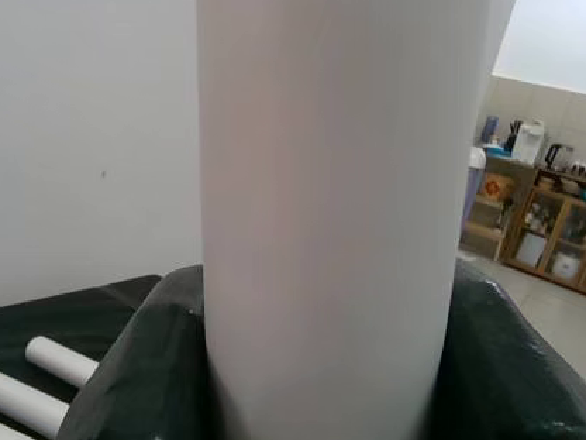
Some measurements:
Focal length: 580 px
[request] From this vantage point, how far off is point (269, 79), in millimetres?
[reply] roughly 56 millimetres
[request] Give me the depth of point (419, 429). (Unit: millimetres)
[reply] roughly 70 millimetres
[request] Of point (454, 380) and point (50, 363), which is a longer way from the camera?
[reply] point (50, 363)
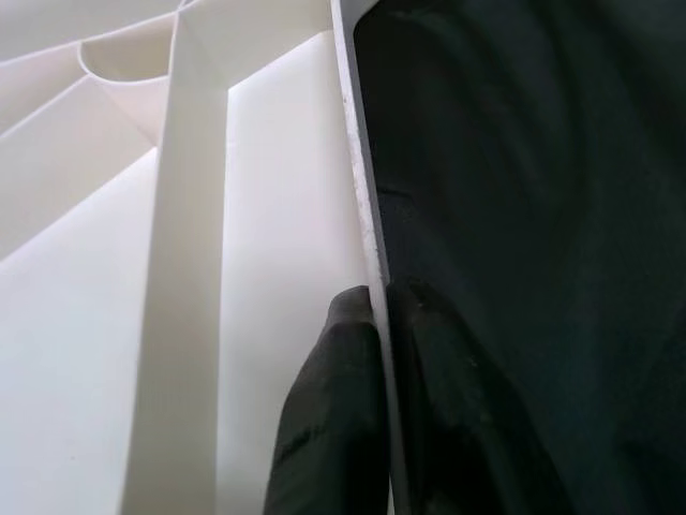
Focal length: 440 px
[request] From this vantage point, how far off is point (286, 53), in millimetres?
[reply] roughly 189 millimetres
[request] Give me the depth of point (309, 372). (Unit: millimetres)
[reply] roughly 70 millimetres
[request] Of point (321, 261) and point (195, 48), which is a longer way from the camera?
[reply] point (195, 48)
